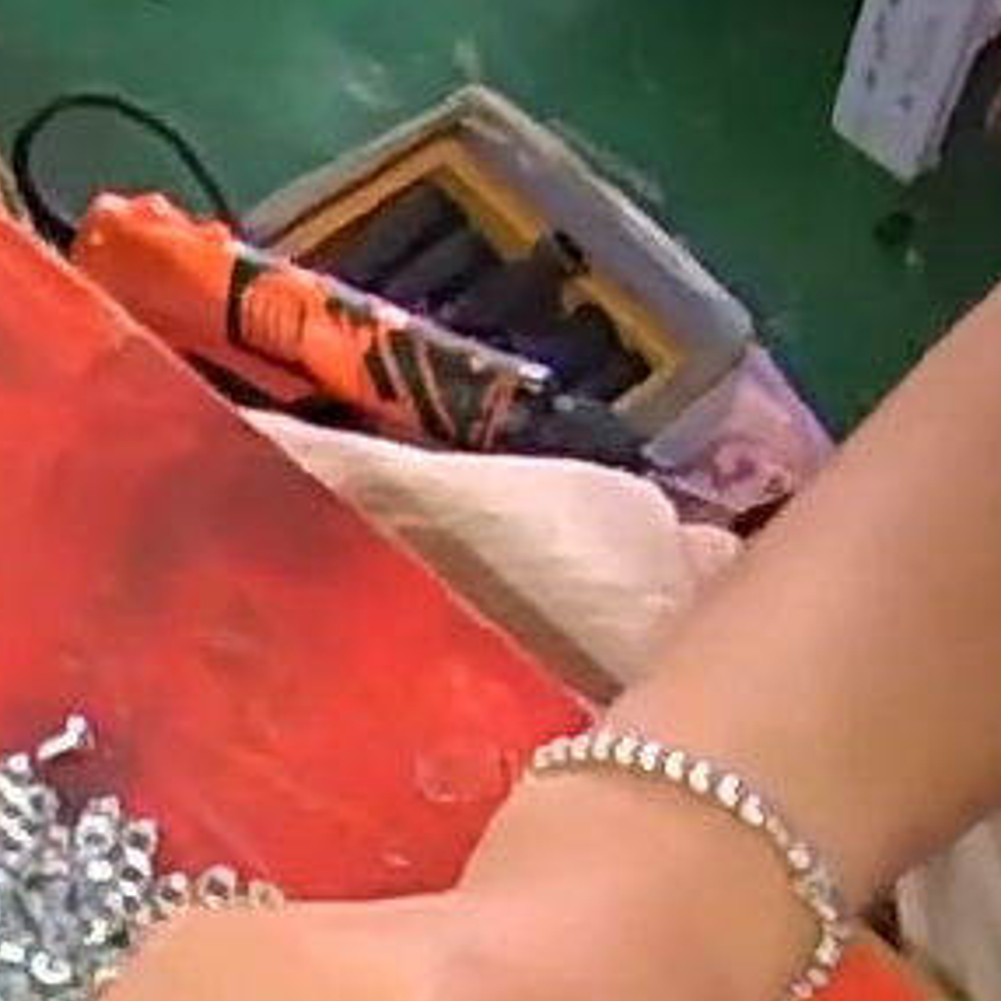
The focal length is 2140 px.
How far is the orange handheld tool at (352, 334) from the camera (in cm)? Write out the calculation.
Opposite edges: (80, 218), (635, 469)
Actual span parallel to the image plane ≈ 22.7 cm
Span in the image = √((635 − 80)² + (469 − 218)²) = 609 px
Depth = focal length × actual span / span in the image = 2140 × 22.7 / 609 = 79.8 cm
